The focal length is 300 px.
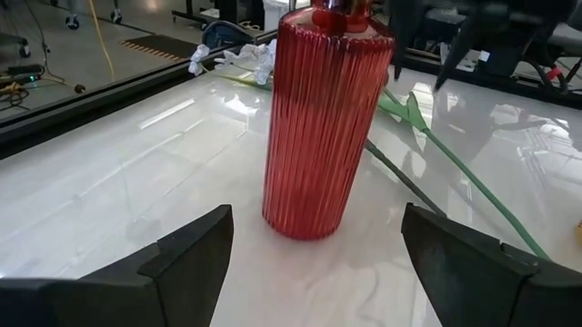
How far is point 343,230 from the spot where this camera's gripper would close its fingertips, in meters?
0.082

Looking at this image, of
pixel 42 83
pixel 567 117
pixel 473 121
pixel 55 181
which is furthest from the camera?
pixel 42 83

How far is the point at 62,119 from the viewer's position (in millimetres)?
228

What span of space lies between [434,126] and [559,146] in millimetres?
144

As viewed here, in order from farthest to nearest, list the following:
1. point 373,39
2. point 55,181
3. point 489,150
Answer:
point 489,150
point 55,181
point 373,39

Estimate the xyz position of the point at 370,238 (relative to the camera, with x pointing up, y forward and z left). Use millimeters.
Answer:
(-45, 183, -48)

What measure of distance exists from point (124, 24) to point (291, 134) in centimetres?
414.7

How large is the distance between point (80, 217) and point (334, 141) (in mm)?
151

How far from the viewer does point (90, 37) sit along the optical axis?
287.1 cm

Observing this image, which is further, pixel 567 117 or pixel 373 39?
pixel 567 117

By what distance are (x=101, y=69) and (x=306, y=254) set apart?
278.2cm

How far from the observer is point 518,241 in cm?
19.7

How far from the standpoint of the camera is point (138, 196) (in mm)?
187

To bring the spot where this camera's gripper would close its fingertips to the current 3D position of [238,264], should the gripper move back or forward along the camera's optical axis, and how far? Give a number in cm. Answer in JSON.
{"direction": "forward", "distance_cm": 4.7}

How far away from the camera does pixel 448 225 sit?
86 millimetres

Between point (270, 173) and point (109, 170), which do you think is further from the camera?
point (109, 170)

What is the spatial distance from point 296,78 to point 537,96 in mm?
502

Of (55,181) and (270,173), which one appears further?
(55,181)

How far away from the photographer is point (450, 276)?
0.260 ft

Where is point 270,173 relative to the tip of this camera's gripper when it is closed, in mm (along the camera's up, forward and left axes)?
(15, 53, 23)

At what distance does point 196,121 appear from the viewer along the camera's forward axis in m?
0.270

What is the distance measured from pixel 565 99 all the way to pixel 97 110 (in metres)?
0.610

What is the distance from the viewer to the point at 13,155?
0.666 ft

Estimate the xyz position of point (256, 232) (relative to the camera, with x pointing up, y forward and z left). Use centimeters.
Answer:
(-4.0, 17.5, 2.2)

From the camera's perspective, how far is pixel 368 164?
24.8 cm

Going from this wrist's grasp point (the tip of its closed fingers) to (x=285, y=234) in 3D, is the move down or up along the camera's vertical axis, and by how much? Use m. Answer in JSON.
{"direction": "down", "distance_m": 0.022}

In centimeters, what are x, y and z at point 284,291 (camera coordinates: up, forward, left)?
(-6.3, 14.8, 0.5)
